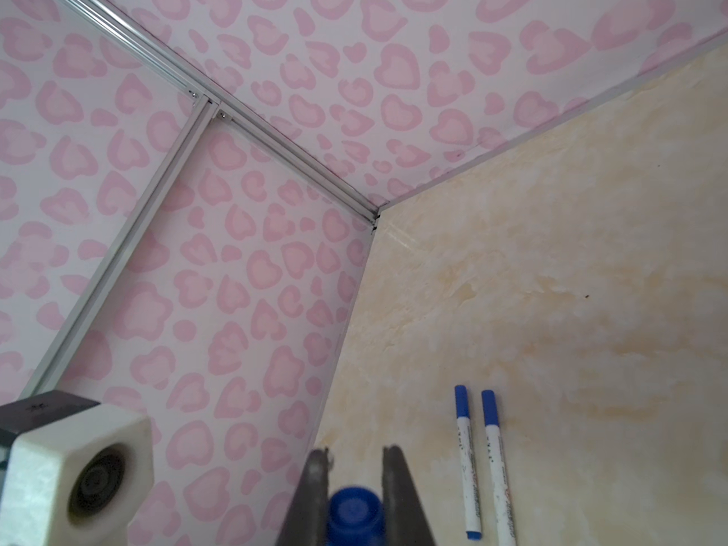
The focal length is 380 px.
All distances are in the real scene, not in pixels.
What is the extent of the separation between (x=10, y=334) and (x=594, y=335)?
705mm

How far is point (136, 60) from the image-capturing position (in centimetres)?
63.2

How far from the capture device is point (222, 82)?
0.68 m

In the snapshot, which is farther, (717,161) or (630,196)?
(630,196)

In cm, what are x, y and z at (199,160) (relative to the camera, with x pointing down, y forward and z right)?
(-19.3, 67.6, -30.4)

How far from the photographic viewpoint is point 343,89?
0.62 m

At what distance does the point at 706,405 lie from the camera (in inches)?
11.16

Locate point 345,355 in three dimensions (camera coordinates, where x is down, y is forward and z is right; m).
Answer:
(0.136, 0.675, -0.034)

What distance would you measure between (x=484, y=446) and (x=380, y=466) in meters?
0.16

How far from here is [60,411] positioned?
0.12m

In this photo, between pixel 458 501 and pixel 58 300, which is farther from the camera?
pixel 58 300

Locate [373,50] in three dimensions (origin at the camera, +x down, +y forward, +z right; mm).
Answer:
(-306, 543, 13)

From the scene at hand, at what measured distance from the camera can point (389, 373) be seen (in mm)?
565

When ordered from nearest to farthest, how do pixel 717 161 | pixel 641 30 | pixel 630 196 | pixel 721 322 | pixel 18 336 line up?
1. pixel 721 322
2. pixel 717 161
3. pixel 630 196
4. pixel 641 30
5. pixel 18 336

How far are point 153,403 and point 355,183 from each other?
0.54 meters

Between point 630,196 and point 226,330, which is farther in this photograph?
point 226,330

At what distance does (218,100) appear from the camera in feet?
2.23

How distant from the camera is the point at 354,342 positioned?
0.67m

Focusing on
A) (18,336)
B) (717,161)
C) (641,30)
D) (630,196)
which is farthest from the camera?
(18,336)

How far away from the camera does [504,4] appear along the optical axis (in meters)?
0.45

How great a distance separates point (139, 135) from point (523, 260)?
631 mm

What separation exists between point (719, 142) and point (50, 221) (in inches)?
31.77

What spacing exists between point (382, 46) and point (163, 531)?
2.448 feet
